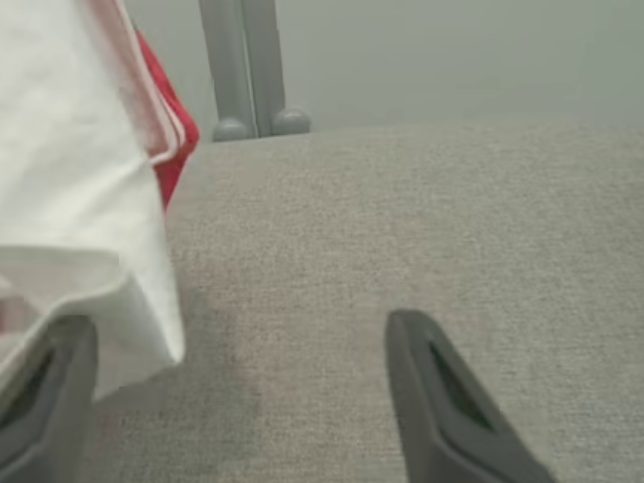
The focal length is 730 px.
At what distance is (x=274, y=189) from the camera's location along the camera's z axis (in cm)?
34.9

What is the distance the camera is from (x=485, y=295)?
277 mm

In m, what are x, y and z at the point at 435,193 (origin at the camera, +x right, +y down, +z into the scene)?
(0.048, -0.021, 0.336)

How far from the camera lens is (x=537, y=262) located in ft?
0.96

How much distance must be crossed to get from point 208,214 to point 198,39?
0.34 metres

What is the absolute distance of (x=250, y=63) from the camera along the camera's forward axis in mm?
644

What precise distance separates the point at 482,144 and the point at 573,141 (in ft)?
0.14

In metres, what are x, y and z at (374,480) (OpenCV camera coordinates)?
(0.014, 0.069, 0.210)

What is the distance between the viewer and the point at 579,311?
267 mm

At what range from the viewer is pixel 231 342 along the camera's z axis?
259mm

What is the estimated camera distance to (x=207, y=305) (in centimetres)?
27.6

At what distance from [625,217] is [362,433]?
158 millimetres

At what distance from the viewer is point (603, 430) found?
0.732ft

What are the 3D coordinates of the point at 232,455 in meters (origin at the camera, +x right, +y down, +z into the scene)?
(-0.027, 0.066, 0.219)

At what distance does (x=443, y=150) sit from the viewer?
0.37 metres
